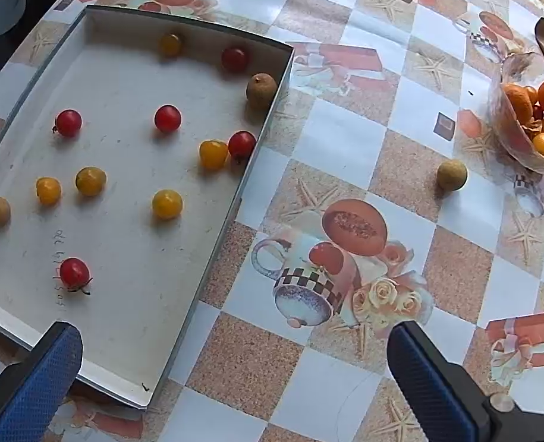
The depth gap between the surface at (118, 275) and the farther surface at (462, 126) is 6cm.
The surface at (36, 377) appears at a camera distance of 7cm.
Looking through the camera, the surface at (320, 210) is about 28cm away.
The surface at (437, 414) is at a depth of 8cm.
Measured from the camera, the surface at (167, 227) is 26cm away.
